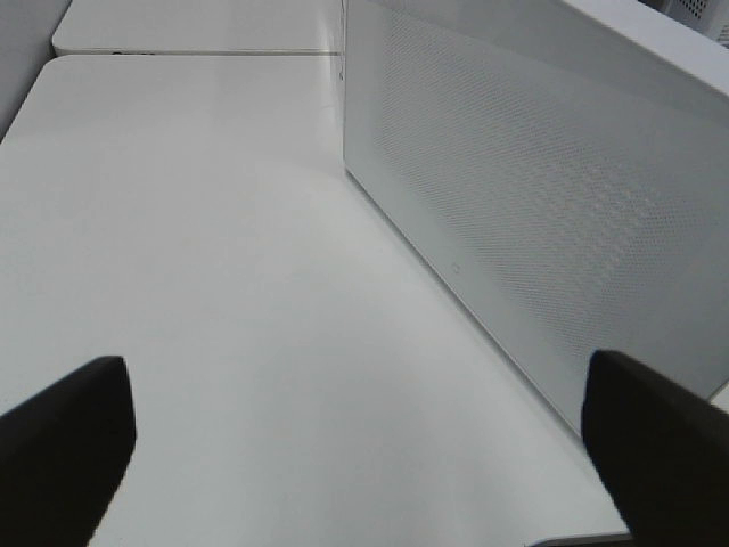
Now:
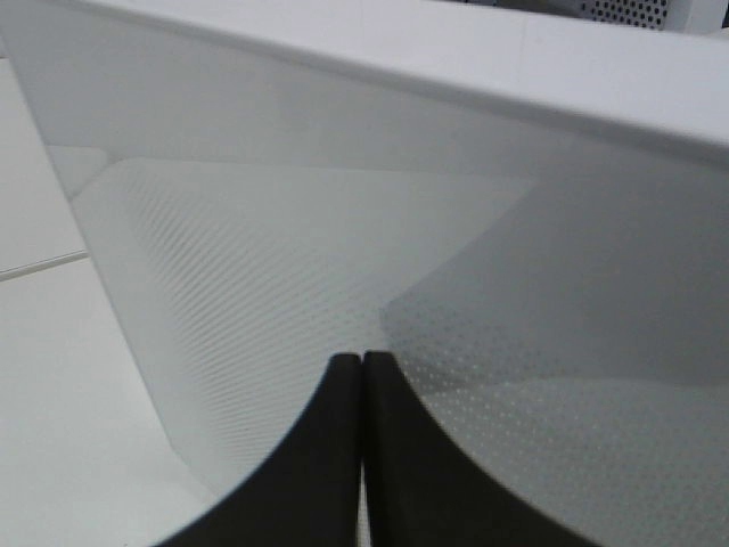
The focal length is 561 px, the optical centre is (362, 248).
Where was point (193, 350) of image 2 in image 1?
[386, 63]
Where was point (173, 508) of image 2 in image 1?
[333, 174]
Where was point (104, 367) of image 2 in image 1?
[301, 100]
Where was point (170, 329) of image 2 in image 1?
[377, 51]
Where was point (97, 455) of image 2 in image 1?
[294, 140]
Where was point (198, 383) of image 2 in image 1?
[381, 86]
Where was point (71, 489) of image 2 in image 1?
[279, 151]
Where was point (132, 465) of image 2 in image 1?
[313, 150]
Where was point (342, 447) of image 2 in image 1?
on the gripper
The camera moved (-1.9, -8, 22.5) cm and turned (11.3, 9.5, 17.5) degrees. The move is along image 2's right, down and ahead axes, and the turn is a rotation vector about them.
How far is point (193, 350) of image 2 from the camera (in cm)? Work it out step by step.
Match in image 1: (386, 63)
Lens distortion: small
Without the rotation = (386, 63) rotated by (-11.3, -9.5, -17.5) degrees = (256, 192)
Shift in y = 192 - 350 = -158 px
Pixels from centre = 192 - 248 = -56 px
Depth = (focal length × move down - pixels from centre × move ahead) / shift = (561 × (-8) - (-56) × 22.5) / (-158) = (-4488 - (-1260)) / (-158) = -3228 / (-158) = 20.4 cm
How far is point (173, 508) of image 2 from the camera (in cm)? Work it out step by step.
Match in image 1: (333, 174)
Lens distortion: small
Without the rotation = (333, 174) rotated by (-11.3, -9.5, -17.5) degrees = (235, 310)
Shift in y = 310 - 508 = -198 px
Pixels from centre = 310 - 248 = 62 px
Depth = (focal length × move down - pixels from centre × move ahead) / shift = (561 × (-8) - 62 × 22.5) / (-198) = (-4488 - 1395) / (-198) = -5883 / (-198) = 29.7 cm
